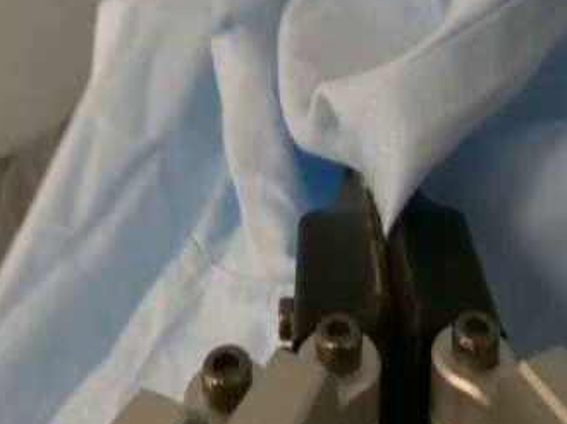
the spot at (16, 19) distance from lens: 22.5 inches
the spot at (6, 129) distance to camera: 27.1 inches
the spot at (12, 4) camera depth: 22.0 inches
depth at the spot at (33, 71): 24.3 inches
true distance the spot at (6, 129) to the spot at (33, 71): 4.0 inches
